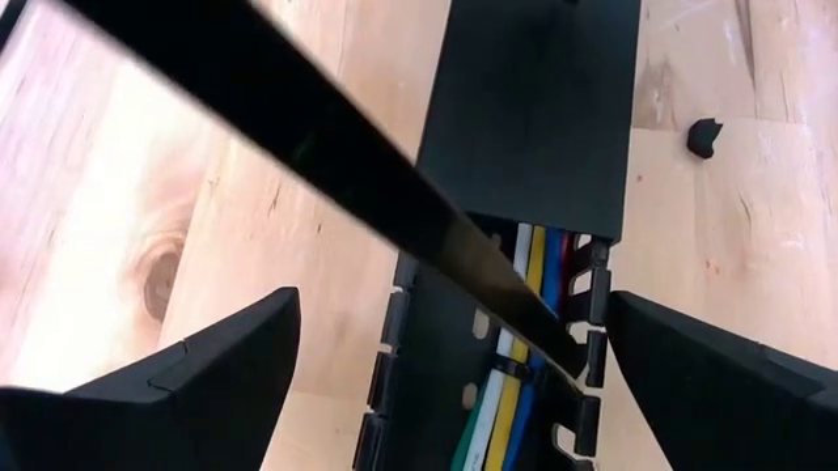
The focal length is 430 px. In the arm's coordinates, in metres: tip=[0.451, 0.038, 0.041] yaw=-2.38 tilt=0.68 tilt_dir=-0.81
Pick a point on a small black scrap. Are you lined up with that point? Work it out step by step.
Small black scrap: at (705, 130)
Going straight down, the gripper lands at: (454, 328)
Offset right in the image ≈ 0.092 m
Offset up in the image ≈ 0.069 m
Image right, in the arm's axes = (cos(yaw), sin(yaw)) = (cos(-2.38), sin(-2.38)) = (-0.724, -0.690)
Image up, in the arm's axes = (-sin(yaw), cos(yaw)) = (0.690, -0.724)
Move = offset right · image right + offset up · image up = 0.092 · (-0.724, -0.690) + 0.069 · (0.690, -0.724) = (-0.019, -0.113) m
Target = tip + move = (0.451, 0.038) + (-0.019, -0.113) = (0.432, -0.075) m
Length of the move = √((-0.019)² + (-0.113)²) = 0.115 m
Lined up (within 0.02 m)? 0.115 ≥ 0.02, so no
